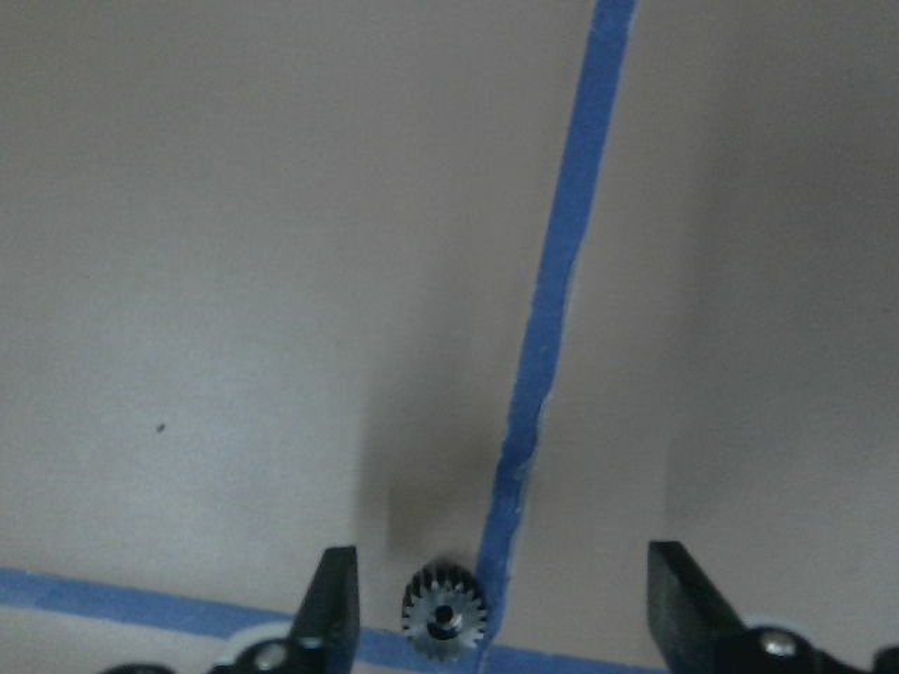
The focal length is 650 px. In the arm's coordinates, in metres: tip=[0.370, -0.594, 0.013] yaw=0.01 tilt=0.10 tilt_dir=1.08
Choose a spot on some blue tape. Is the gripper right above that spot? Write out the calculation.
Blue tape: at (610, 27)
Where the gripper would land: (493, 546)
Error right in the image: about 0.032 m
Error up in the image: about 0.136 m
Image right, in the arm's axes = (cos(yaw), sin(yaw)) = (cos(0.01), sin(0.01)) = (1.000, 0.010)
Image up, in the arm's axes = (-sin(yaw), cos(yaw)) = (-0.010, 1.000)
Move = error right * image right + error up * image up = 0.032 * (1.000, 0.010) + 0.136 * (-0.010, 1.000) = (0.031, 0.136) m
Target = tip + move = (0.370, -0.594) + (0.031, 0.136) = (0.401, -0.458) m
Length of the move = sqrt(0.031^2 + 0.136^2) = 0.139 m
Lined up (within 0.02 m)? 0.139 >= 0.02, so no
